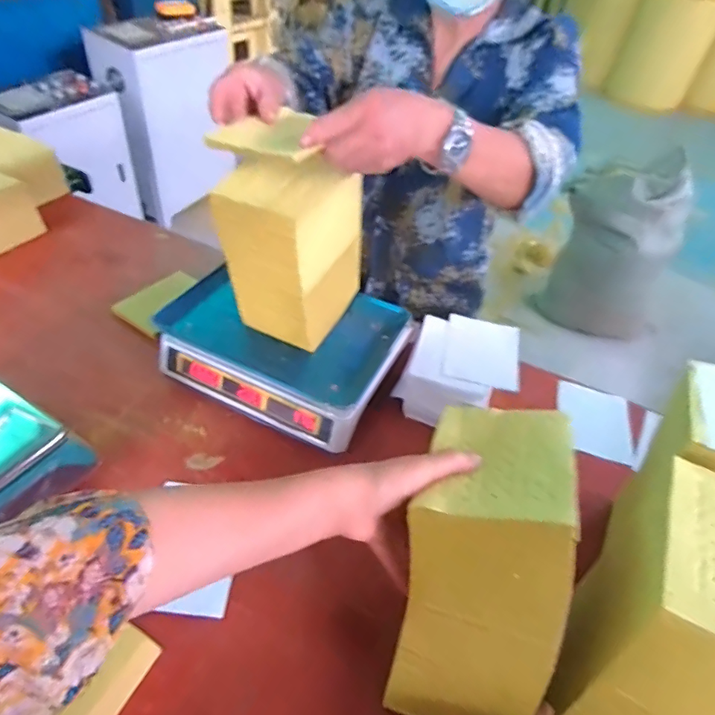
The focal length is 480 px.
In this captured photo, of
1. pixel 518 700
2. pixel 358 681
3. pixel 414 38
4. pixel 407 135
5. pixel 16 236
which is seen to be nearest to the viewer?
pixel 518 700

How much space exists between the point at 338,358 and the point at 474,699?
16.17 inches

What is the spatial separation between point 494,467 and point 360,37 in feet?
2.560

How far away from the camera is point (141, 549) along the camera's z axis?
0.917ft

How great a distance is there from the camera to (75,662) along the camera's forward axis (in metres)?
0.247

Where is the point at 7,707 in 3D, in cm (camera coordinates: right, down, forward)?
(-18.2, 18.2, 23.5)

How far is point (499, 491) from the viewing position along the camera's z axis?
382mm

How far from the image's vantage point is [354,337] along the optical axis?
2.316 ft

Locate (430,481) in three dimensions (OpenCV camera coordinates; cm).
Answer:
(5.9, 10.3, 40.1)

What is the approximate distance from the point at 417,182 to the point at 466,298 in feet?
0.873

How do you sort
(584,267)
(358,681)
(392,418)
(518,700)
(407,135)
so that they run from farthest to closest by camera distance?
1. (584,267)
2. (392,418)
3. (407,135)
4. (358,681)
5. (518,700)

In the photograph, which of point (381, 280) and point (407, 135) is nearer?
point (407, 135)

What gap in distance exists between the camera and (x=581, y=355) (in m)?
2.512

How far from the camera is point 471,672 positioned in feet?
1.357

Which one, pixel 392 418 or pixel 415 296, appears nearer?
pixel 392 418

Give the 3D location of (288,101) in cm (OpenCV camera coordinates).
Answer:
(-11.1, -40.5, 76.0)

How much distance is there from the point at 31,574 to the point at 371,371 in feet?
1.524

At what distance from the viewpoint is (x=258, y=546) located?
1.087 feet

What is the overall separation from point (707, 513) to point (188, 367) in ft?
2.010

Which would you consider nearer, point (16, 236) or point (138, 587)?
point (138, 587)

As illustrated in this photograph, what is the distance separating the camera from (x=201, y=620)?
1.587 feet

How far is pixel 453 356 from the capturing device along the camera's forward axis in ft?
2.404

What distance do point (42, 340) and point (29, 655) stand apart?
2.391 feet
